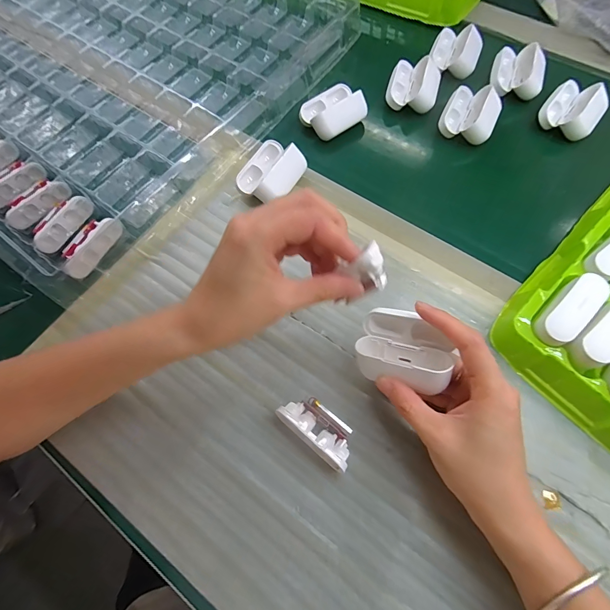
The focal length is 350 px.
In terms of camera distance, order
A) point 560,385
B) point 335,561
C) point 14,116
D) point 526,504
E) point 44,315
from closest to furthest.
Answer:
point 526,504 < point 335,561 < point 560,385 < point 44,315 < point 14,116

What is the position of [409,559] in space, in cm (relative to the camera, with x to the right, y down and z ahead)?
(6.8, 16.6, 22.6)

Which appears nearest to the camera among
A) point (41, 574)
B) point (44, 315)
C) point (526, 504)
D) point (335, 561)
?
point (526, 504)

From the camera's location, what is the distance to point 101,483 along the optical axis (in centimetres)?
26.3

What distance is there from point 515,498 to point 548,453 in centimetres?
7.3

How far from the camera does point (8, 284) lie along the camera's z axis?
1.068 ft

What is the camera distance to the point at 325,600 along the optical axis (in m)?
0.224

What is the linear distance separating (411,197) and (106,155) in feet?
1.070

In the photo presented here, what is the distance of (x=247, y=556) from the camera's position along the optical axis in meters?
0.235

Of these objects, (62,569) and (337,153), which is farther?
(62,569)

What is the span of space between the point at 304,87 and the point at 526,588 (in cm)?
46.8

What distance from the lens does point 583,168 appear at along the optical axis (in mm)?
354

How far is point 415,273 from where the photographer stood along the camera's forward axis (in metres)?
0.310

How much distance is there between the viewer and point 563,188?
34.9 cm

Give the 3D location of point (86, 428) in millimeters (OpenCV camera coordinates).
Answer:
(-171, 97, 271)

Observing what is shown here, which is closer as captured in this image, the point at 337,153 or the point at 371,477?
the point at 371,477

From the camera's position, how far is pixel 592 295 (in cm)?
24.7

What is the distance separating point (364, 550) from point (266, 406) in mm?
117

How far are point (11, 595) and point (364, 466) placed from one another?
3.974ft

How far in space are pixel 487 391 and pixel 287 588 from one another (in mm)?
181

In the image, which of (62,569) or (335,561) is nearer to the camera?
(335,561)

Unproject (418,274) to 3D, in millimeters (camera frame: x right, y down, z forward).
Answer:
(101, -27, 309)

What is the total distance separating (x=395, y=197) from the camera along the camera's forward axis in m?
0.375
